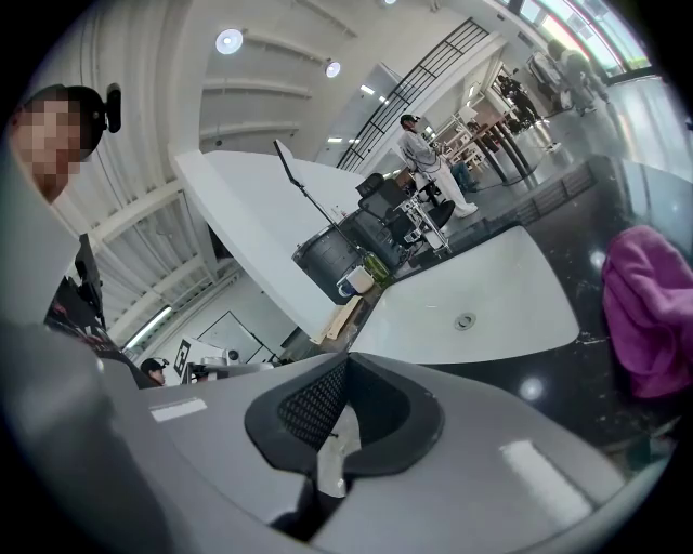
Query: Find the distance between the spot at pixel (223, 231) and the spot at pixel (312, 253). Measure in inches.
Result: 28.6 in.
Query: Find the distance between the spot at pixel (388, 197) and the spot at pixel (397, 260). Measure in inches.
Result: 32.6 in.
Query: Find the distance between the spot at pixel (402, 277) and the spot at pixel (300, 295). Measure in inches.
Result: 28.4 in.
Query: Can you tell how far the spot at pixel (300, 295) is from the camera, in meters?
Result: 1.041 m.
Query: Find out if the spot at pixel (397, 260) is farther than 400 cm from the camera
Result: No.
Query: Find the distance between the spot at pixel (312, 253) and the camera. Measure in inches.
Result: 55.9 in.
